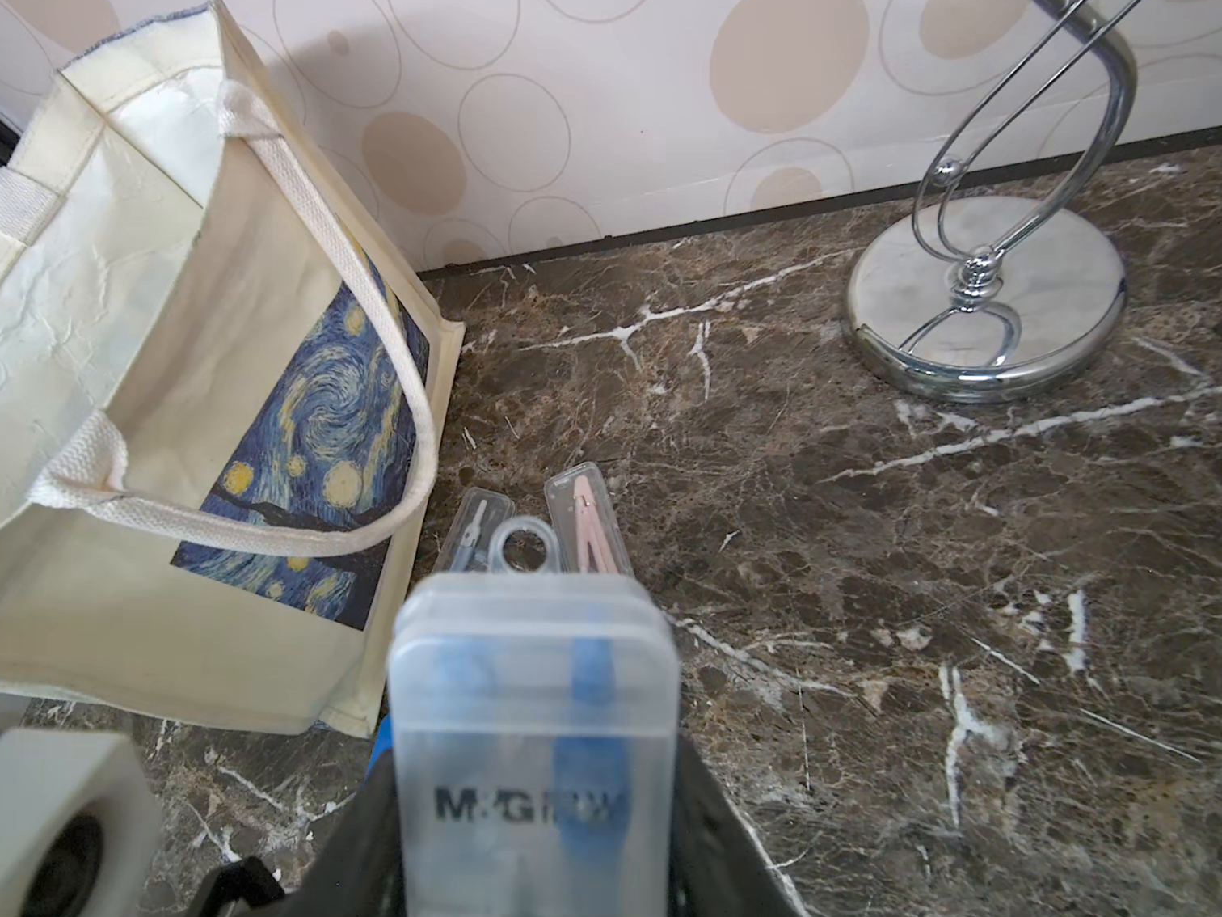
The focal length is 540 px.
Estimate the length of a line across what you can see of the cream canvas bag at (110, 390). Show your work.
True size ~ 35.9 cm
Edges: (98, 700), (126, 34)
Apparent size = sqrt((126 - 98)**2 + (700 - 34)**2) = 667 px
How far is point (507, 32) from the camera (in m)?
0.42
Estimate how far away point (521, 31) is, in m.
0.41
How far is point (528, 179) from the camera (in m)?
0.52
